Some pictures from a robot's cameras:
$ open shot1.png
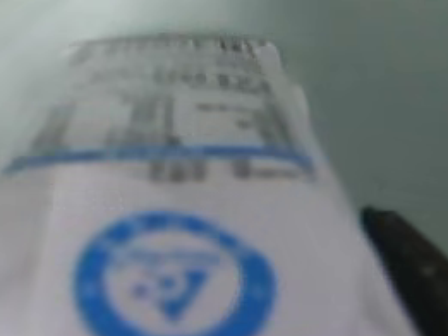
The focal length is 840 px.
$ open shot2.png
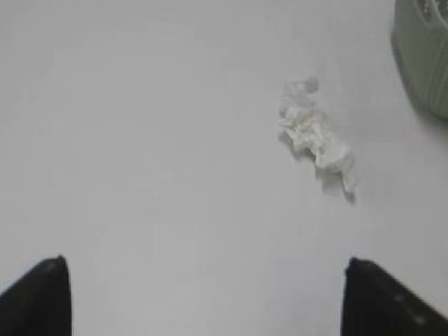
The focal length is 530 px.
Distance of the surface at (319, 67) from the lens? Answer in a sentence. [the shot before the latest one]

From the look of it, the surface at (319, 67) is 15.9 cm from the camera.

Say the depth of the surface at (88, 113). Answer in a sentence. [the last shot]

The photo places the surface at (88, 113) at a depth of 43.9 cm.

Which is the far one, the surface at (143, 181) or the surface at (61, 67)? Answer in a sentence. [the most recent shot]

Between the surface at (143, 181) and the surface at (61, 67), the one lying at greater depth is the surface at (61, 67).

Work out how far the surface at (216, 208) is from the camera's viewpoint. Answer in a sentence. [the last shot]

The distance between the lens and the surface at (216, 208) is 39.0 cm.

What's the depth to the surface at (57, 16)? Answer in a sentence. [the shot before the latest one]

The estimated depth of the surface at (57, 16) from the camera is 15.2 cm.

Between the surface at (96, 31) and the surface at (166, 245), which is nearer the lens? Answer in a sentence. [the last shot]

When the surface at (166, 245) and the surface at (96, 31) are compared by distance to the camera, the closer is the surface at (166, 245).

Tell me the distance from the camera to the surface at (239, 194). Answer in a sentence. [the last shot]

The depth of the surface at (239, 194) is 39.6 cm.

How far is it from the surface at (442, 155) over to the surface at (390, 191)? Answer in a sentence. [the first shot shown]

From the surface at (442, 155) to the surface at (390, 191) it is 1.2 cm.

